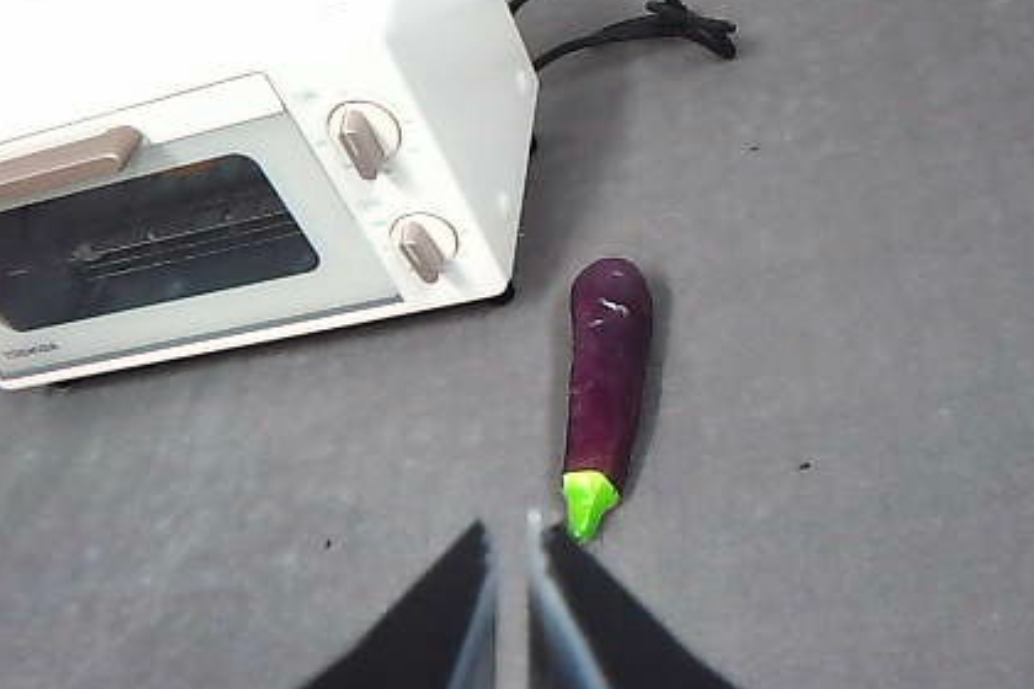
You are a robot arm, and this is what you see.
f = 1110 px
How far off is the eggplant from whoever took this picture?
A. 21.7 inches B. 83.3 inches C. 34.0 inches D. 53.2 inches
A
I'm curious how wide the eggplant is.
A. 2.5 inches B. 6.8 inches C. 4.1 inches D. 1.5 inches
D
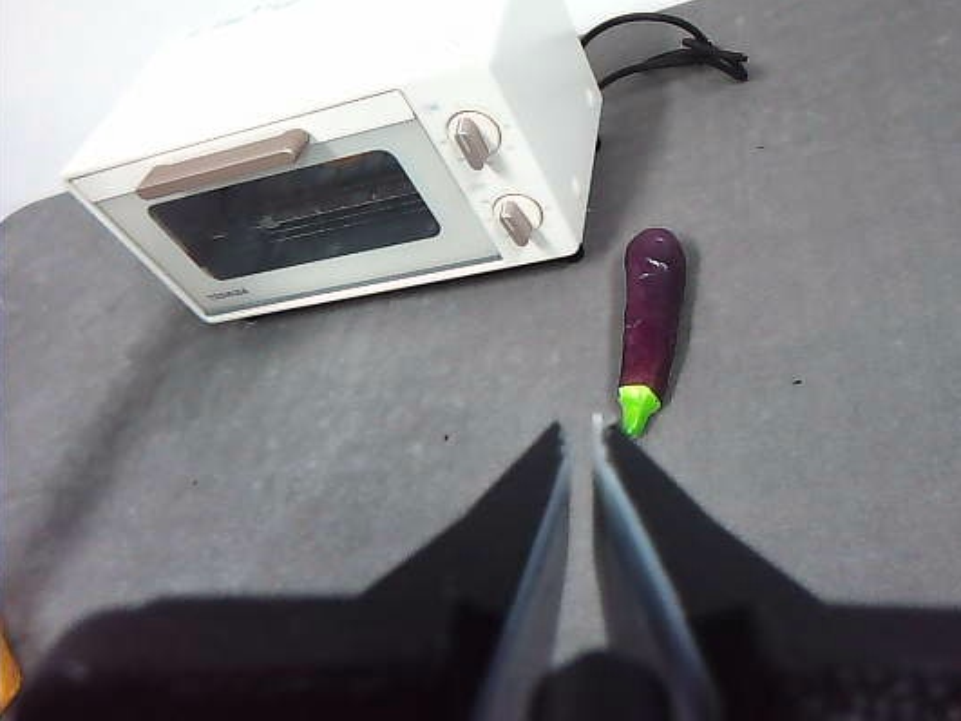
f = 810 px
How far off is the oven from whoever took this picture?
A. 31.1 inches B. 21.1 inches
B
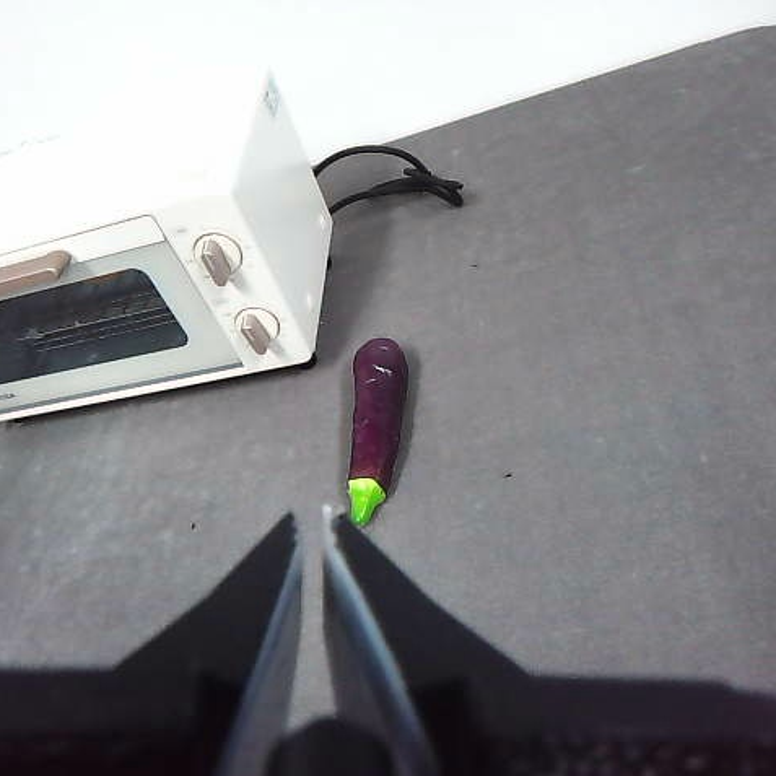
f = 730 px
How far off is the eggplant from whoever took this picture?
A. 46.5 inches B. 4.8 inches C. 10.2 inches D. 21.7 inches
D
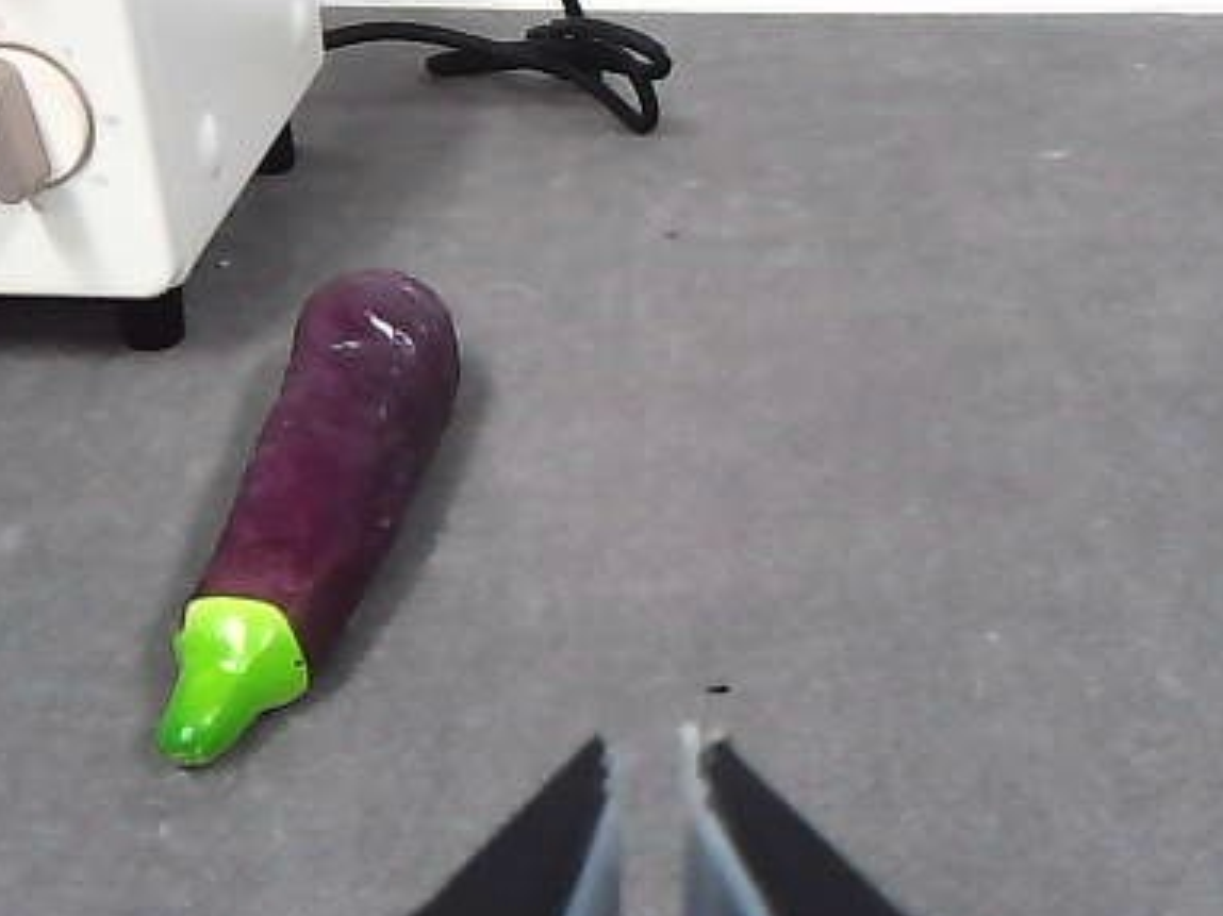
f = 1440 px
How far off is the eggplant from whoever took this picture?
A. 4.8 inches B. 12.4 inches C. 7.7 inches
B
